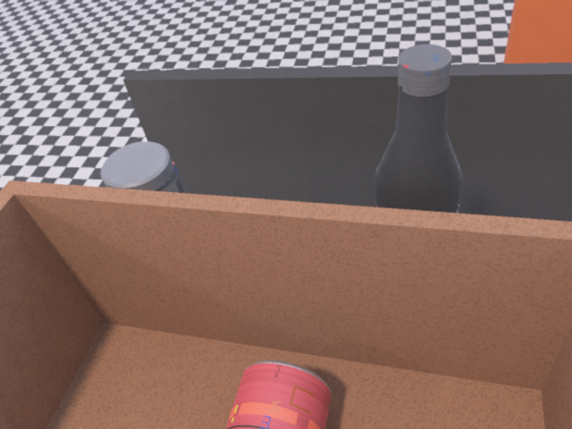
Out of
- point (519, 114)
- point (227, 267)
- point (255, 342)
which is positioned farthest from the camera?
point (519, 114)

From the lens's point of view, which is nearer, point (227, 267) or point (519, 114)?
point (227, 267)

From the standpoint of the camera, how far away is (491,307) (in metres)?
0.34

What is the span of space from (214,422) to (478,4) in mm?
2249

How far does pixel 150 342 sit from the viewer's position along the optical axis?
1.529 ft

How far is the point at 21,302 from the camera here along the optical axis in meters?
0.39

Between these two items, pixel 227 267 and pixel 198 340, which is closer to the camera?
pixel 227 267

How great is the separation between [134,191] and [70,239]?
0.268ft

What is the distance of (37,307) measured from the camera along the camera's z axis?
40.1 cm

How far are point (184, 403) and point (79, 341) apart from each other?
11.2cm

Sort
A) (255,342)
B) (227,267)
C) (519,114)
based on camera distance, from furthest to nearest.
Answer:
1. (519,114)
2. (255,342)
3. (227,267)

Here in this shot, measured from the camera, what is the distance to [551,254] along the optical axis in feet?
0.95

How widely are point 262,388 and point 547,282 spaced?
0.19 m

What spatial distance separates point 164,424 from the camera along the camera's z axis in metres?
0.41

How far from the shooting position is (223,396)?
421 millimetres

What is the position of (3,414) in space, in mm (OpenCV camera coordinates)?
(-204, 144, 376)

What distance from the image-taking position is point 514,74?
0.49m

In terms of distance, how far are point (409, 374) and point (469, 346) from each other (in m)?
0.06

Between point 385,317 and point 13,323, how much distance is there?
10.58 inches

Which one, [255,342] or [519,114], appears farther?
[519,114]

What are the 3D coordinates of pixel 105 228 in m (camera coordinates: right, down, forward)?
(-0.129, 0.010, 0.373)

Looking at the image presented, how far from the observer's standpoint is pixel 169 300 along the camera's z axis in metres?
0.43

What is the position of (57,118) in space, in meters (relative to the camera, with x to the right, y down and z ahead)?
(-0.892, -0.375, 2.036)
